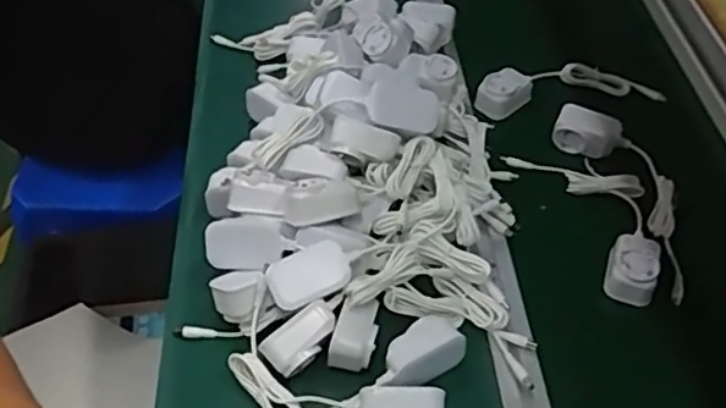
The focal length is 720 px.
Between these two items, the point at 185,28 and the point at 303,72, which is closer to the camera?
the point at 303,72

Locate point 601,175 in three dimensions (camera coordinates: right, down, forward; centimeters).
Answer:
(25.7, -3.1, 76.9)

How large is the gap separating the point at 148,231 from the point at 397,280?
76.9 centimetres

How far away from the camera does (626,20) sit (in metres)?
1.047

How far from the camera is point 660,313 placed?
68.5cm

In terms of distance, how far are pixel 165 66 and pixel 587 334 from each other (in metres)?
0.891

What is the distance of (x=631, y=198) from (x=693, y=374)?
19.2cm

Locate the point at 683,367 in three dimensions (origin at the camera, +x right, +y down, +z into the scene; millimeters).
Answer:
(300, 153, 668)

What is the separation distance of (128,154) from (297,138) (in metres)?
0.718

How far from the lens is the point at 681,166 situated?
2.714 feet

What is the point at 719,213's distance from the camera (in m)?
0.777

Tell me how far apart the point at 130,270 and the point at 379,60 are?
2.339ft

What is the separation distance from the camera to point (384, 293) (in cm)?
64.8

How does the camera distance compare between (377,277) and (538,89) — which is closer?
(377,277)

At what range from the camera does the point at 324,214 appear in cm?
65.2

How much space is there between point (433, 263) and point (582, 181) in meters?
0.218

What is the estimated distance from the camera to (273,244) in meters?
0.655

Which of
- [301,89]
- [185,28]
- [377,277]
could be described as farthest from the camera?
[185,28]

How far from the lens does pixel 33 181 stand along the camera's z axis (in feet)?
3.831

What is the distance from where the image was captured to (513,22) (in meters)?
1.154

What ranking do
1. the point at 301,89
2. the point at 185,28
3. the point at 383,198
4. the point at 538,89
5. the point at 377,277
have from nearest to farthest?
the point at 377,277 → the point at 383,198 → the point at 301,89 → the point at 538,89 → the point at 185,28

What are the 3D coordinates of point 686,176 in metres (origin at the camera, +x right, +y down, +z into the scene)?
(0.371, -0.032, 0.820)

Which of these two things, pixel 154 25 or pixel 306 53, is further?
pixel 154 25
